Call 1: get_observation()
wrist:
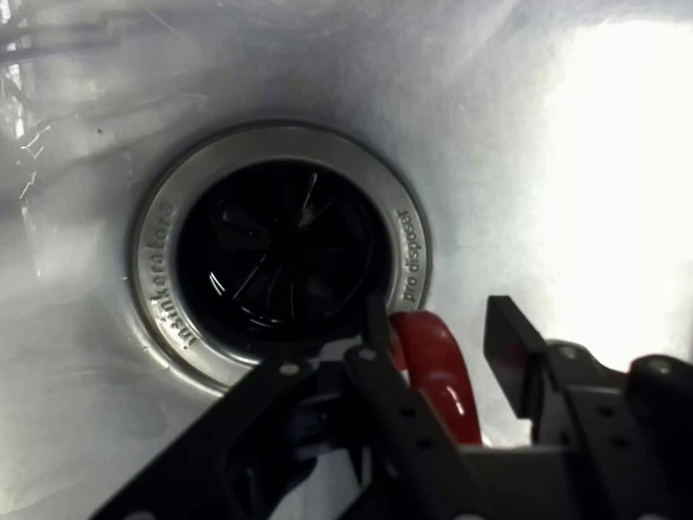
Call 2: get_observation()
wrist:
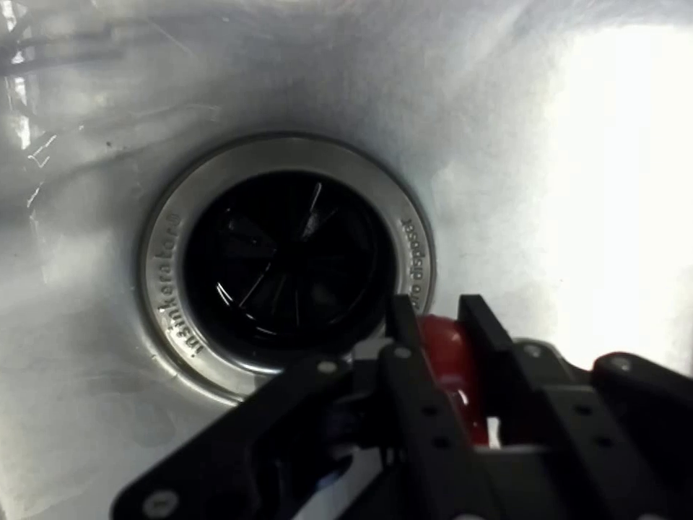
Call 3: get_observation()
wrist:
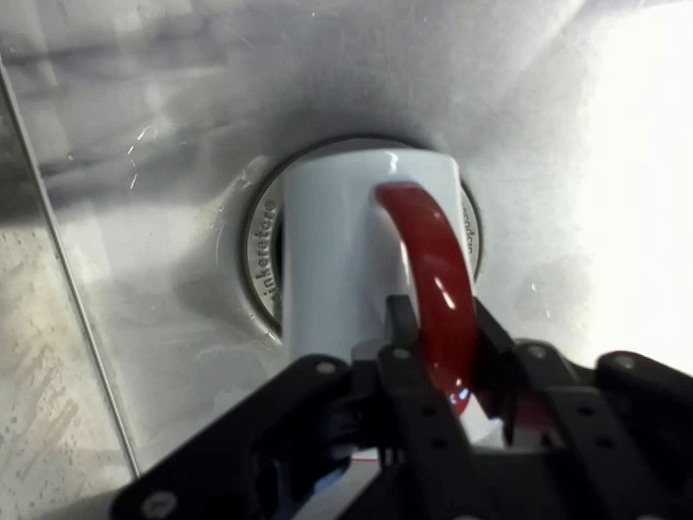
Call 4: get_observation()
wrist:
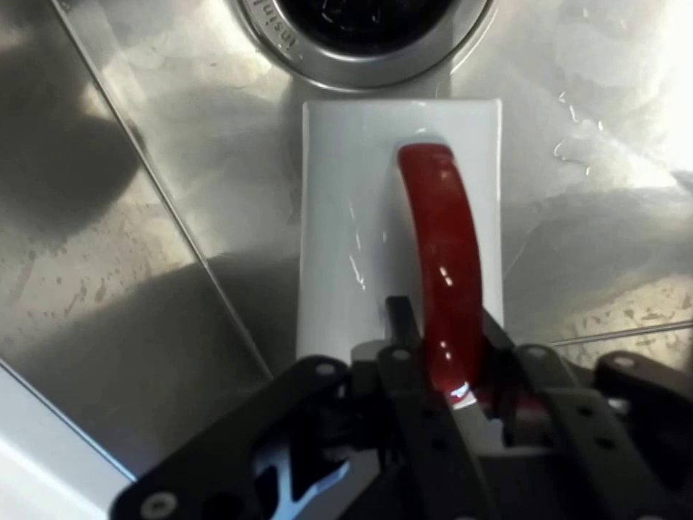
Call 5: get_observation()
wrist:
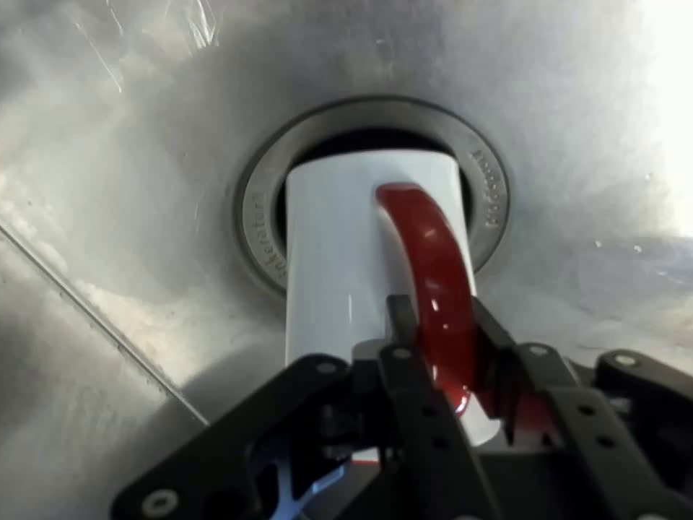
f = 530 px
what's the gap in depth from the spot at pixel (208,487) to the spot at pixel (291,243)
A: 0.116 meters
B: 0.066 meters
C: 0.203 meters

A

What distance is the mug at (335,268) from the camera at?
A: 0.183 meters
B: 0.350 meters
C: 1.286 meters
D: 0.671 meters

A

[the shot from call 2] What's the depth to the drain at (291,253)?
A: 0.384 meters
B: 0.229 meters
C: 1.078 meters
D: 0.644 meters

B

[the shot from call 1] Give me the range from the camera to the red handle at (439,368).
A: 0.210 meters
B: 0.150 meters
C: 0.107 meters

B

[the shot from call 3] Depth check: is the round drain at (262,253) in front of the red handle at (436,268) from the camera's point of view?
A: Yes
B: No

B

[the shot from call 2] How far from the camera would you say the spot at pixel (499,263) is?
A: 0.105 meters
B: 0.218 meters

B

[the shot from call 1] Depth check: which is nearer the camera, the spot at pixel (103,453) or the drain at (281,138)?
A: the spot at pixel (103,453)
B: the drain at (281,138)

B

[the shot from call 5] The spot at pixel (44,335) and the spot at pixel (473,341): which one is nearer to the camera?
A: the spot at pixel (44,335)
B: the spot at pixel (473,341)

B

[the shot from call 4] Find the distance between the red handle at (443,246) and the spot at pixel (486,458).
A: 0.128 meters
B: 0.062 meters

B

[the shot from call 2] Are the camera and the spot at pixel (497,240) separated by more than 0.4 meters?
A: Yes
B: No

B

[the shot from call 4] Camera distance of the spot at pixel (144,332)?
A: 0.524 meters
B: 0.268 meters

B

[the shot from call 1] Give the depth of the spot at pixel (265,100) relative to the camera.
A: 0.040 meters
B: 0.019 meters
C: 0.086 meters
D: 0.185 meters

D

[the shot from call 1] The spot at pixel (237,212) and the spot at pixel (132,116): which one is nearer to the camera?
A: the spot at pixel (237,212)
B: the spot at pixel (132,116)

B

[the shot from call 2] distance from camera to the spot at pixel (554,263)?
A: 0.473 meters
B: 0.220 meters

B

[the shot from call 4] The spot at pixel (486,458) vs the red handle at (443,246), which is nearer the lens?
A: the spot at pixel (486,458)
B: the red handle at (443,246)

A

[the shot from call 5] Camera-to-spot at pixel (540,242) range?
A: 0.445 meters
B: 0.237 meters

B

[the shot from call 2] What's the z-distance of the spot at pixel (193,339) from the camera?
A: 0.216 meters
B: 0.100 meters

A

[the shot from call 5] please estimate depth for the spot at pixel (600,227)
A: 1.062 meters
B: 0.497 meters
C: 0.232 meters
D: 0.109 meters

C

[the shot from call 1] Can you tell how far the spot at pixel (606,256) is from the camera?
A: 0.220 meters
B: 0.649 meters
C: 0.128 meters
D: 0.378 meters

A

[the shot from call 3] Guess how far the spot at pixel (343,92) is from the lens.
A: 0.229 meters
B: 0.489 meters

A

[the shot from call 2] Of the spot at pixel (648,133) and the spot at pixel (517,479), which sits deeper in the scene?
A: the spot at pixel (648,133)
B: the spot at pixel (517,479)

A

